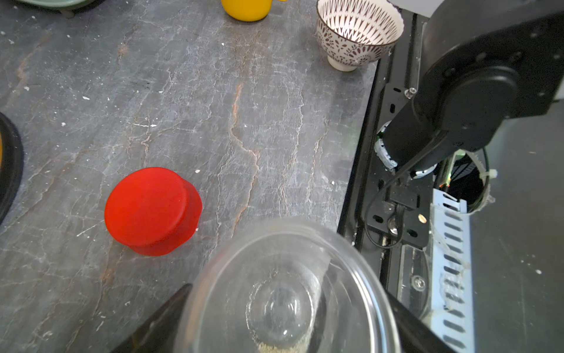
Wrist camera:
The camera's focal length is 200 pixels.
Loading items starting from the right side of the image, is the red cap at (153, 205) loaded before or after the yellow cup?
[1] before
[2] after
2
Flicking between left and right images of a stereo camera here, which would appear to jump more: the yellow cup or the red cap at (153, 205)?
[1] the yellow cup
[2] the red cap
2
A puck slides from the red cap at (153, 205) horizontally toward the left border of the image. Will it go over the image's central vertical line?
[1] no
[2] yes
1
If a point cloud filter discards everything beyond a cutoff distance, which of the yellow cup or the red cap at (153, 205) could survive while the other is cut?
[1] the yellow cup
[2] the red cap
2
